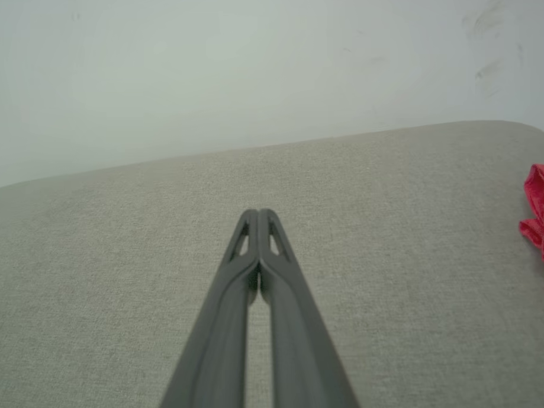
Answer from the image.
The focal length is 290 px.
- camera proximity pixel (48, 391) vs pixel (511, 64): pixel (48, 391)
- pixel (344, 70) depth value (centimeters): 56
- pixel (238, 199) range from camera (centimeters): 36
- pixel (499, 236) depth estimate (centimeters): 26
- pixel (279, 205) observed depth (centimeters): 34
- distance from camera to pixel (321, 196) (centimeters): 34
